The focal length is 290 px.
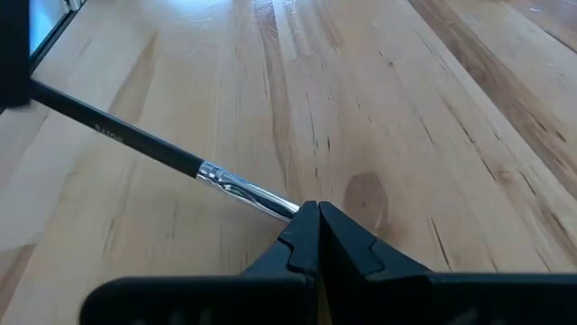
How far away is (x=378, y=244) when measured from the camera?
0.236ft

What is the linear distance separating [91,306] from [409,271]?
0.06 m

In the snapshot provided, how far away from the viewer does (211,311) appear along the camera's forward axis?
0.115 feet

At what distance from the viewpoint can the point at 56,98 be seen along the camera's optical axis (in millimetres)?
125

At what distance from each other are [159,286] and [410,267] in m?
0.05

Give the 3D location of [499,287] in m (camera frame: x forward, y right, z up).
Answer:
(0.035, 0.025, -0.015)

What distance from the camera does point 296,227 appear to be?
8.2 centimetres

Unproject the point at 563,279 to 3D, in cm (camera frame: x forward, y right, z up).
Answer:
(3.6, 3.3, -1.4)

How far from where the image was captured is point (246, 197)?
12.9cm

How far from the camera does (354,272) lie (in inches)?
2.51

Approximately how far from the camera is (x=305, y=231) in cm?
7.9

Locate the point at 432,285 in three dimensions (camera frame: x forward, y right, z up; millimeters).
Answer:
(36, 17, -15)

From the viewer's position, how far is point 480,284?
3.5 cm

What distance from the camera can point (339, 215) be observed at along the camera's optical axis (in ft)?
0.30
